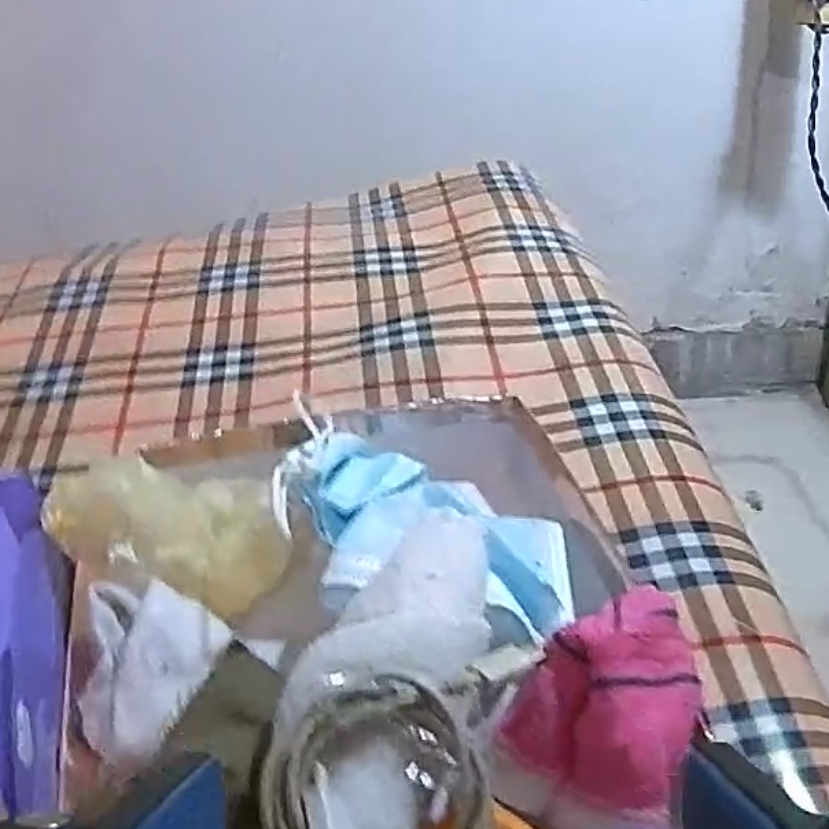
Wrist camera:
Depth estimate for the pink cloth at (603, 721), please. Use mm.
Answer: That's 279 millimetres.
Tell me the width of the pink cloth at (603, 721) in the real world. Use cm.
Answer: It measures about 4.9 centimetres.
